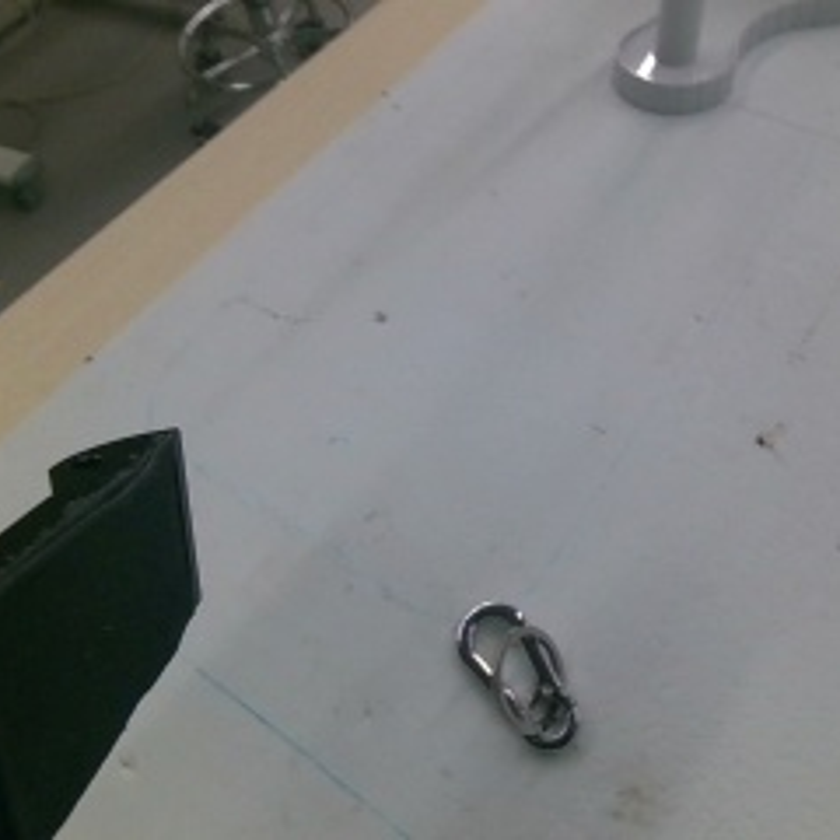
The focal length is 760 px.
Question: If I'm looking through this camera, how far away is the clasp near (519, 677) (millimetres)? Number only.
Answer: 235

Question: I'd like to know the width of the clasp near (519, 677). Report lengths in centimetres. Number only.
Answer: 2.4

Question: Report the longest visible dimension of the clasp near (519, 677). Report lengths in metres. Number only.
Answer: 0.049

